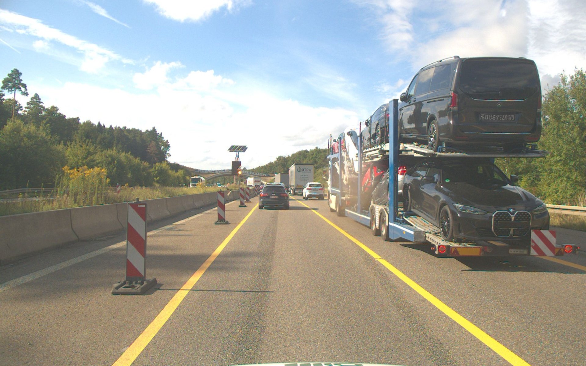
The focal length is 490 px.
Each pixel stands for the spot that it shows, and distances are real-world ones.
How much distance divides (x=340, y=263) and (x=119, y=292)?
4.23 meters

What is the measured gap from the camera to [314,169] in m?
64.7

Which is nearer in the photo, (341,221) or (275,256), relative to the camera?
(275,256)

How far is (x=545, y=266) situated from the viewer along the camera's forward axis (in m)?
8.97

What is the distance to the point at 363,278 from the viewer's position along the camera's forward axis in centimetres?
810

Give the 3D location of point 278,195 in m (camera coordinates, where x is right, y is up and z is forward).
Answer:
(-1.14, -0.88, 28.56)

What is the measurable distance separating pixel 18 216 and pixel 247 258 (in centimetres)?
475

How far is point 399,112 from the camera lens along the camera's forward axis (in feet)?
38.7

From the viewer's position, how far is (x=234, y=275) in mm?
8241

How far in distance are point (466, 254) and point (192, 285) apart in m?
4.58

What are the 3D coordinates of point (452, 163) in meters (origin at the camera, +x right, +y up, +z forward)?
(3.21, 0.33, 10.21)

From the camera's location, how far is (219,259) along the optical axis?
32.7 feet

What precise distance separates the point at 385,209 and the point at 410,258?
10.3 feet

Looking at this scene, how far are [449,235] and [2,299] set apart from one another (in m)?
7.41

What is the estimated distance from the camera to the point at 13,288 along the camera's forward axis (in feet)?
23.4

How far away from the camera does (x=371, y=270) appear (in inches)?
343

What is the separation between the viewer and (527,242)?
29.1 feet

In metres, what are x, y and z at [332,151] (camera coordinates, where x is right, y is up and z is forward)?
(1.81, 1.43, 25.64)

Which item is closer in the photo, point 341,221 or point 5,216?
point 5,216

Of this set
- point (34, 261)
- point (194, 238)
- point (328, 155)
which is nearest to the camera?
point (34, 261)

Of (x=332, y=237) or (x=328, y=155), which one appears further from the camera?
(x=328, y=155)

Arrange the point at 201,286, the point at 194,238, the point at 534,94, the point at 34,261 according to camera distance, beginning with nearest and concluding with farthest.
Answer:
the point at 201,286 < the point at 534,94 < the point at 34,261 < the point at 194,238

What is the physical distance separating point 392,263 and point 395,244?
2819mm
